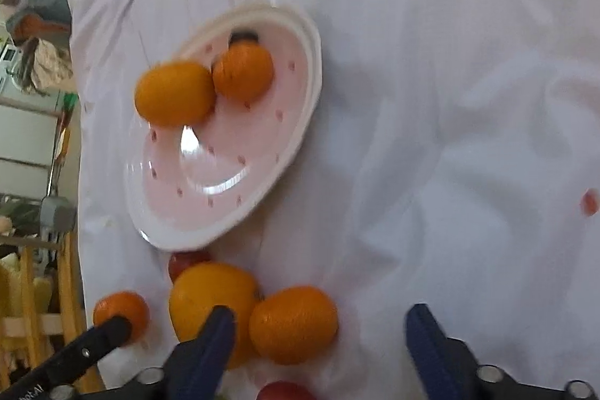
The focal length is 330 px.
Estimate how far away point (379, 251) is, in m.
0.16
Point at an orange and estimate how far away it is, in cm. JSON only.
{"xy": [293, 325], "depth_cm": 14.6}
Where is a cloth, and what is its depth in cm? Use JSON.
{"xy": [530, 44], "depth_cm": 12.7}
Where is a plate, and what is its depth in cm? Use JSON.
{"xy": [193, 181], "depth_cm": 24.0}
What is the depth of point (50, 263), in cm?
160.0
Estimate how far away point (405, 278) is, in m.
0.15
